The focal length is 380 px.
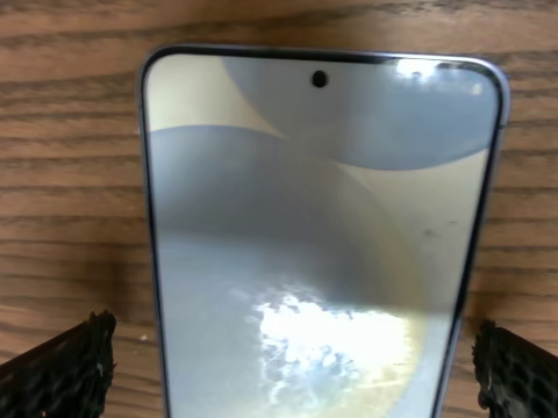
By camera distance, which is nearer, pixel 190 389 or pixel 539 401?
pixel 539 401

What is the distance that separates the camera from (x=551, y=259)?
0.090m

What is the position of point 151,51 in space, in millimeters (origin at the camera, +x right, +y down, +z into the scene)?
(-28, -35, 86)

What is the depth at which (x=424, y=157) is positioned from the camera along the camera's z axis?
0.281 feet

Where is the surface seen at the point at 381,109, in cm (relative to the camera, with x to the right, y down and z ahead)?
(2.3, -2.2, 8.4)

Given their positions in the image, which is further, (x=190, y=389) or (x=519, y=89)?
(x=190, y=389)

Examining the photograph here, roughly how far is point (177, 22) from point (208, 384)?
98 millimetres

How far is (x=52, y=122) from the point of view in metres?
0.093

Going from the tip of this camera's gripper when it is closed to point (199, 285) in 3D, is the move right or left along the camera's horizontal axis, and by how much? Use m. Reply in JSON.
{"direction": "left", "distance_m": 0.026}

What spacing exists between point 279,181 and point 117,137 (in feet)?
0.132

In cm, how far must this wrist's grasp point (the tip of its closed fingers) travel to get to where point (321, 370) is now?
1.9

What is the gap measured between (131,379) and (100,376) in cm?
2.6

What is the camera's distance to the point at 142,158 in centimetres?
9.4

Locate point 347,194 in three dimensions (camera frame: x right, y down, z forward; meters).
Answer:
(0.017, -0.004, 0.091)

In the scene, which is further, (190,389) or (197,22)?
(190,389)

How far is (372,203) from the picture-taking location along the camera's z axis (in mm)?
91

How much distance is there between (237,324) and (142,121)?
59 mm

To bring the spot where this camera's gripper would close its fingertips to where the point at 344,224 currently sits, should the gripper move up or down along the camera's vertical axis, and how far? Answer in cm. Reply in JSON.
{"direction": "up", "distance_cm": 3.0}

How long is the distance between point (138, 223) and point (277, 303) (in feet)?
0.137

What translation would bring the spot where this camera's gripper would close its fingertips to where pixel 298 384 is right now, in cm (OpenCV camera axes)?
(0.1, 1.7, 1.5)

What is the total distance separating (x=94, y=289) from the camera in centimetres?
10.7

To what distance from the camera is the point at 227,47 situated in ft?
0.274

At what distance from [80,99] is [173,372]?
7.9 centimetres

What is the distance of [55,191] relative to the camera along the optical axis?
9.9 centimetres

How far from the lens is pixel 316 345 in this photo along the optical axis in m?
0.105
